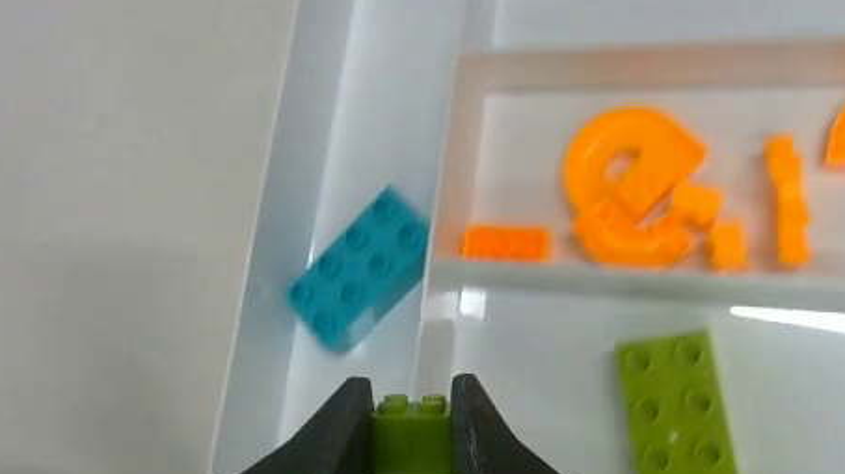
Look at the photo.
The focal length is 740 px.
Input: Please tell me the depth of the small square teal-blue plastic brick at (x=363, y=274) as seen from the camera.
Output: 28.8 cm
Input: Please tell me the depth of the lime green brick at (x=685, y=467) as seen from the camera.
Output: 23.3 cm
Input: how wide the small square teal-blue plastic brick at (x=363, y=274) is?
Output: 3.4 cm
Input: Okay, and how long is the small square teal-blue plastic brick at (x=363, y=274)?
Output: 6.2 cm
